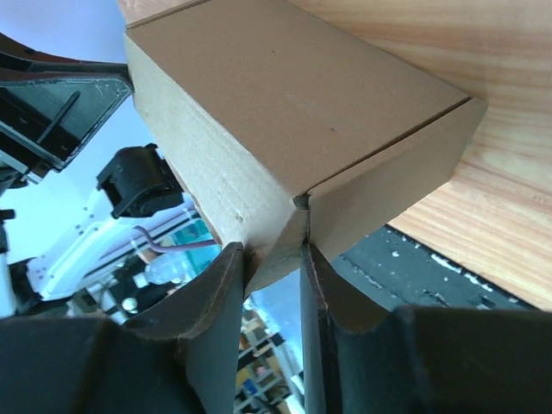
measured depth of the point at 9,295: 0.458 m.
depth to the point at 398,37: 0.168 m.
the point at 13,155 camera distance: 0.245 m.
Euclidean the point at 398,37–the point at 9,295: 0.523 m.
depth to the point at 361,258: 0.307 m.
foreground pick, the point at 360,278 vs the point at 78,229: The point at 360,278.
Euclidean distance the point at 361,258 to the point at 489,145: 0.166 m.
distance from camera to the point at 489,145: 0.157 m.
